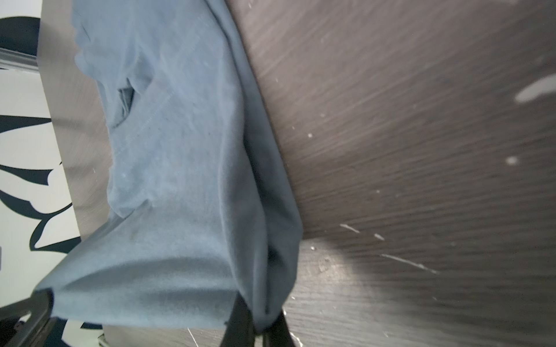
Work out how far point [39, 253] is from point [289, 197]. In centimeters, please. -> 71.7cm
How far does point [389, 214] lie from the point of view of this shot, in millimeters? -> 89mm
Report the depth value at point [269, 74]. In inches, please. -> 4.5in
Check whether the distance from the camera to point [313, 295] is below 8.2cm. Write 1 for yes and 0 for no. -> 0
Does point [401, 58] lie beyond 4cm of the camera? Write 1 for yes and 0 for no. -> 1
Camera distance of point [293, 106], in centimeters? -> 10.9cm
